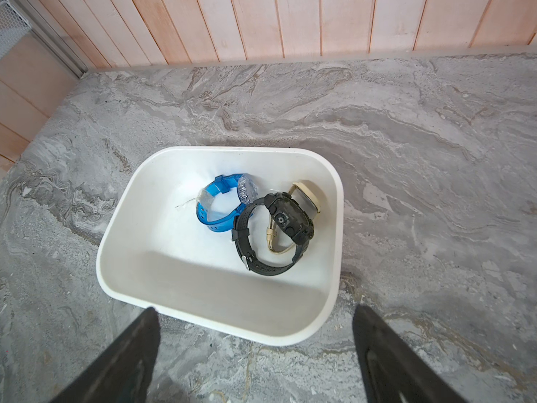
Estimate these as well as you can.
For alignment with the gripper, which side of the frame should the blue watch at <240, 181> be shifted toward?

right

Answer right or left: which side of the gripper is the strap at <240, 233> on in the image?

left

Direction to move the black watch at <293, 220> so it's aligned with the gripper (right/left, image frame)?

left

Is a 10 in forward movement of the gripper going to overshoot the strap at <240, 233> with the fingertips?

yes

